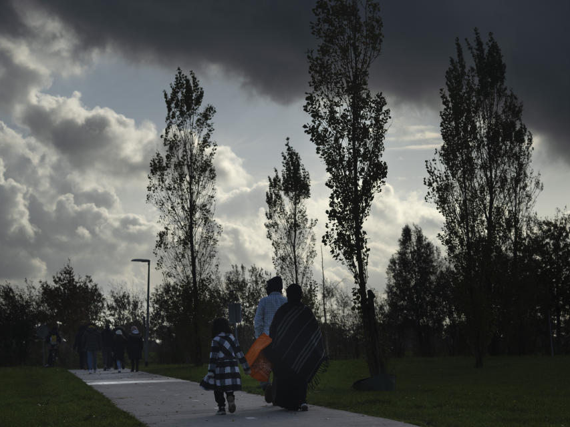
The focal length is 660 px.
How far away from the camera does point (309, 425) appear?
27.2ft

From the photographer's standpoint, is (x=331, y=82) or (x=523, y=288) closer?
(x=331, y=82)

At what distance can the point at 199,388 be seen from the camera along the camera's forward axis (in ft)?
53.8

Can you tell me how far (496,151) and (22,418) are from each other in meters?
31.0

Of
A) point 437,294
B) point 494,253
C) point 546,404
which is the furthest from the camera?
point 437,294

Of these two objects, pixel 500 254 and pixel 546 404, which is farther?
pixel 500 254

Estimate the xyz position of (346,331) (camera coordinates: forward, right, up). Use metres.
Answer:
(77.60, 7.29, -14.06)

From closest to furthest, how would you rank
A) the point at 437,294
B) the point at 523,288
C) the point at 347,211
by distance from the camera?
the point at 347,211, the point at 523,288, the point at 437,294

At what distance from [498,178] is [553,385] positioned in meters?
21.6

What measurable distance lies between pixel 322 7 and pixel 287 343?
12841mm

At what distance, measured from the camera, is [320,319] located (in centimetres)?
6124

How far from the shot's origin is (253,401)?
40.8 ft

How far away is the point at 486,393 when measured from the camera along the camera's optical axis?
1455 cm

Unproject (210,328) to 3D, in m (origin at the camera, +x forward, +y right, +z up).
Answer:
(31.86, -3.63, -5.59)

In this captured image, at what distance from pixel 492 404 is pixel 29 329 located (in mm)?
37233

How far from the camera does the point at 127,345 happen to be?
2788cm

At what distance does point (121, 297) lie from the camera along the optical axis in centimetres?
6904

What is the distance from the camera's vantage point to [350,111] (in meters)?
19.5

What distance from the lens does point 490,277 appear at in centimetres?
3012

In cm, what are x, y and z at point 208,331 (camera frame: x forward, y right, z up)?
(3252, -377, -587)

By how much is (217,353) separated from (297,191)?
112 ft

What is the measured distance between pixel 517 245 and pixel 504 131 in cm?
846

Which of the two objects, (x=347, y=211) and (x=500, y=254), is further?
(x=500, y=254)
